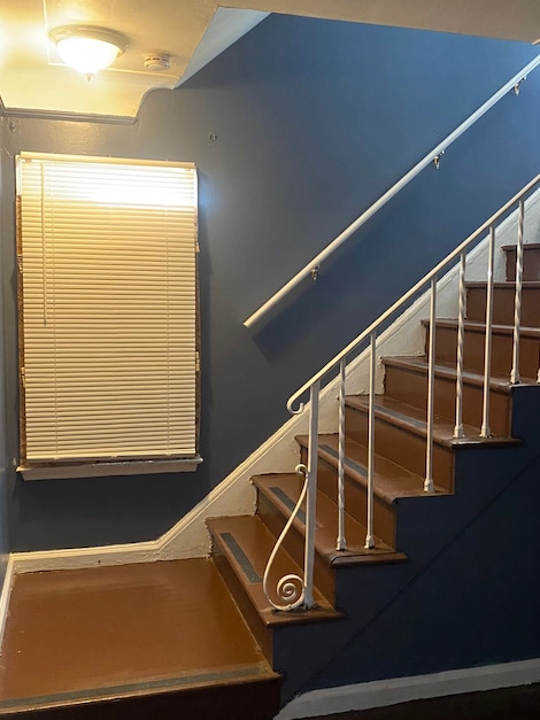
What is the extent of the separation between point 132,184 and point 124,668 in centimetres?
194

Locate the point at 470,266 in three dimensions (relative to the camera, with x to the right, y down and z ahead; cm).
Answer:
(105, -49, 370)

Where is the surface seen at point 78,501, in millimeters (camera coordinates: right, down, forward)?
(-857, 634, 3221)

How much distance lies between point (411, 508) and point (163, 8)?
5.99ft

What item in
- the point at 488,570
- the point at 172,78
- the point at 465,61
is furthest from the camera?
the point at 465,61

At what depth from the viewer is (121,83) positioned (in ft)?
9.91

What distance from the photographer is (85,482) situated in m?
3.22

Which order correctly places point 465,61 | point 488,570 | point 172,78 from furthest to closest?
point 465,61
point 172,78
point 488,570

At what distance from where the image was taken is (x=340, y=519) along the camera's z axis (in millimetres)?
2395

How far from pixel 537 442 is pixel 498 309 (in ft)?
2.97

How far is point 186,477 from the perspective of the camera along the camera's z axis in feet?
11.0

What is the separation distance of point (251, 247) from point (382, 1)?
1.33 metres

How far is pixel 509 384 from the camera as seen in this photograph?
100 inches

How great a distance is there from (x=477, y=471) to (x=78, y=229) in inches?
75.0

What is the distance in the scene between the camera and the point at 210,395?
3.35 meters

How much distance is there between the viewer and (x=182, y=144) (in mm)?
3206

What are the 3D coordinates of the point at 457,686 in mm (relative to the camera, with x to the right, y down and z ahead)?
(680, 1181, 2545)

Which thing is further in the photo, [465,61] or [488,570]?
[465,61]

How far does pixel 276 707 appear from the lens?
2.35 meters

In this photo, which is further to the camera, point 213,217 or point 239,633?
point 213,217

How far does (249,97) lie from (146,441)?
164 centimetres

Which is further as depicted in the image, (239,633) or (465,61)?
(465,61)

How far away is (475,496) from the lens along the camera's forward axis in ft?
8.18
